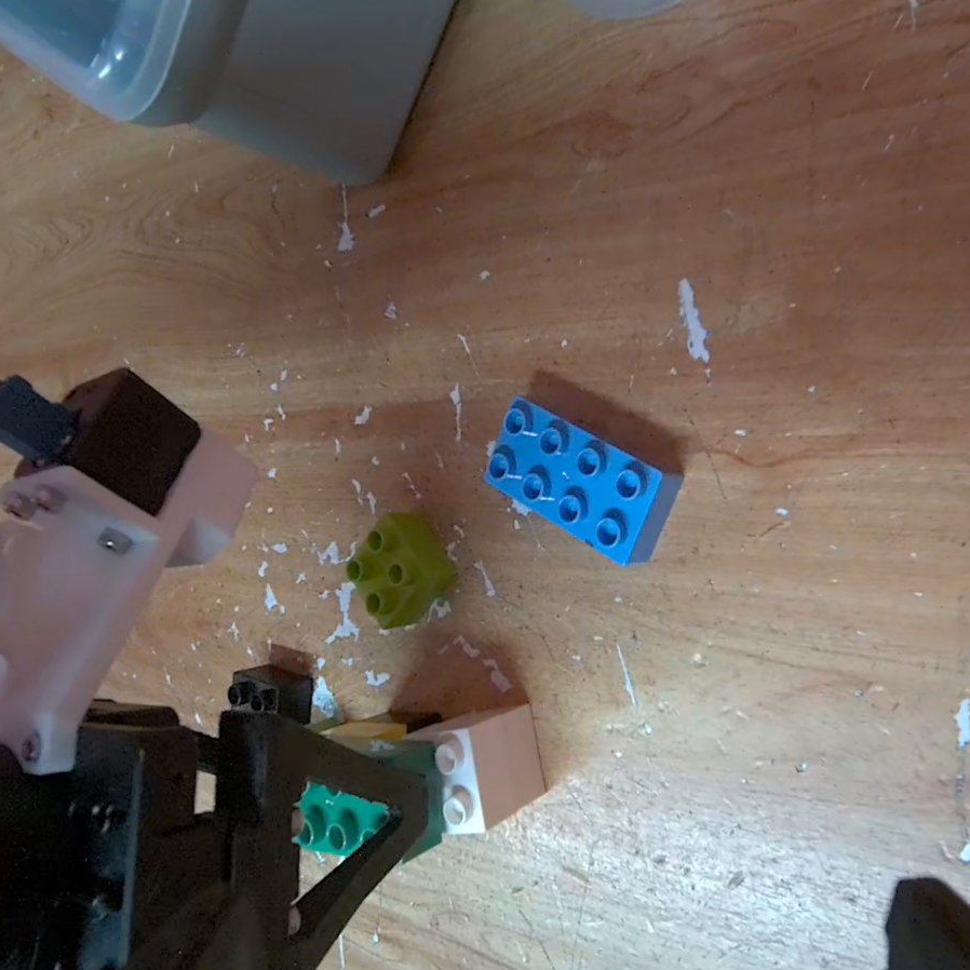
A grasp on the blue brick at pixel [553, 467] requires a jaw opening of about 3.0 cm.
